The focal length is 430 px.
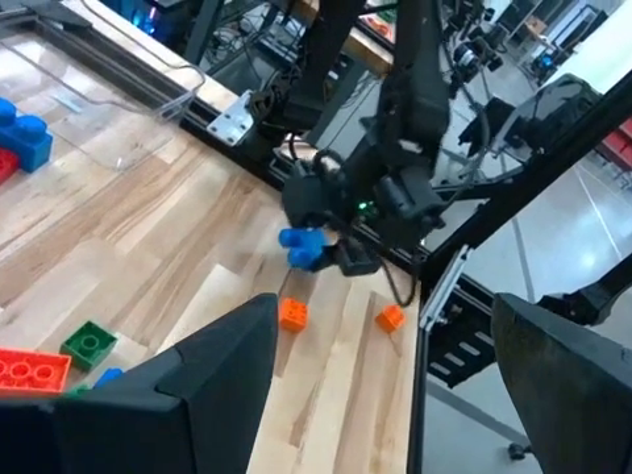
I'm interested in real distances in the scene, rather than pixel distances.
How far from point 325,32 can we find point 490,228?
374mm

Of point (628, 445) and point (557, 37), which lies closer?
point (628, 445)

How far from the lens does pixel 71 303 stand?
0.431m

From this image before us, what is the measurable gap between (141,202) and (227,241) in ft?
0.379

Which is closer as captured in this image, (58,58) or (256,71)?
(58,58)

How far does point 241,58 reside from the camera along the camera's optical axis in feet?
8.204

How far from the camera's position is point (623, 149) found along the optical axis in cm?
469.2

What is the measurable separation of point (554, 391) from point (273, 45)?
9.191 feet

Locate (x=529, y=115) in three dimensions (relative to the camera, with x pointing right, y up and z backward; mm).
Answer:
(1410, 804, -2704)

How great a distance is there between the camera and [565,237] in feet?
12.325

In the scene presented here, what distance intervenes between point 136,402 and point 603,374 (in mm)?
69

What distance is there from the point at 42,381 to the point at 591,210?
5.516m

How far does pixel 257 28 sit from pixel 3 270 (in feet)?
8.561

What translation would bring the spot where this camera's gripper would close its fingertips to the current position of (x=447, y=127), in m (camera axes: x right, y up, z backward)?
(0.118, 0.135, -0.328)

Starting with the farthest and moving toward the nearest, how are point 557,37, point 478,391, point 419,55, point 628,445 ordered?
point 557,37 → point 478,391 → point 419,55 → point 628,445

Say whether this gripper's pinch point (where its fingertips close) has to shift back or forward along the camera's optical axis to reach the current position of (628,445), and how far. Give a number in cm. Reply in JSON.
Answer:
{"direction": "back", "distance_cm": 5.0}

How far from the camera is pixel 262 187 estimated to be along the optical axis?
690 millimetres

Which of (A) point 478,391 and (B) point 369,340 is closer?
(B) point 369,340

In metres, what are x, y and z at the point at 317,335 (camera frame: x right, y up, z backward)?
(0.003, -0.127, -0.555)

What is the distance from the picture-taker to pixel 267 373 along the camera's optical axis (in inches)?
3.86

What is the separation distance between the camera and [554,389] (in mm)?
76

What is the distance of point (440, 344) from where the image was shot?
2.649ft

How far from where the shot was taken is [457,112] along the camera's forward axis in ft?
12.491

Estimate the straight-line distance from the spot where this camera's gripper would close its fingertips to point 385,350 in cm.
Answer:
51.3

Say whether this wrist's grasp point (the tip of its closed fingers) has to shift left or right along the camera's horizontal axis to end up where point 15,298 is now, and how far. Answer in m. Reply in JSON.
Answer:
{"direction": "left", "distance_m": 0.293}

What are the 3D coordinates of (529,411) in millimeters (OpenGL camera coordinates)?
(45, -36, -85)

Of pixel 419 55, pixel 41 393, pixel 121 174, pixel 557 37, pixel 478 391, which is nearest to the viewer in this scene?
pixel 41 393
